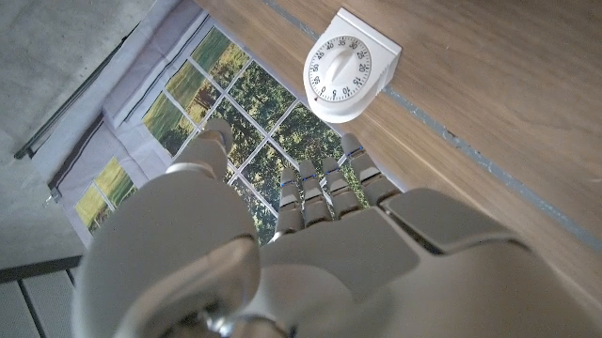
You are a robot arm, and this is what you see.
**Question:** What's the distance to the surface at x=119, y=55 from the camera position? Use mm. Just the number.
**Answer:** 738

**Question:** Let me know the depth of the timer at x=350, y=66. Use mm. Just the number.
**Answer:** 218

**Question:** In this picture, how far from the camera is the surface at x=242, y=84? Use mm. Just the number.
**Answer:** 639

